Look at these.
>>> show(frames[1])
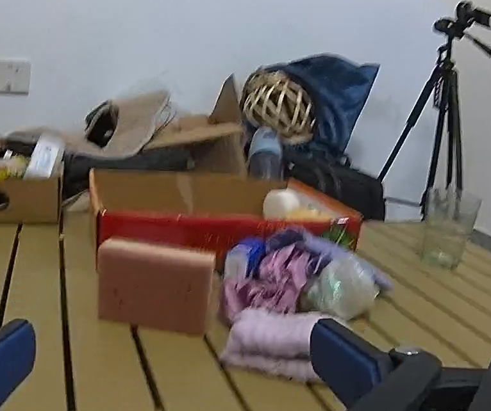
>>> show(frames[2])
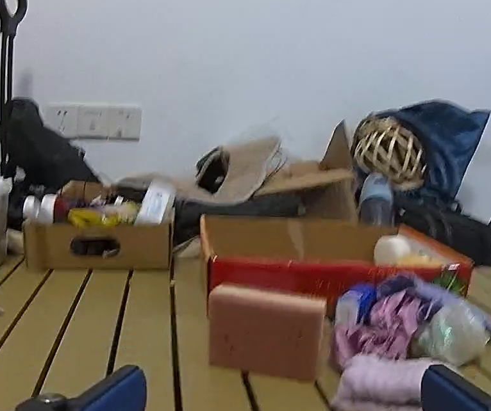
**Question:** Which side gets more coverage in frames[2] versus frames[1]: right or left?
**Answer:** left

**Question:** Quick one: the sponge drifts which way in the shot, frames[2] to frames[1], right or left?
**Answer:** left

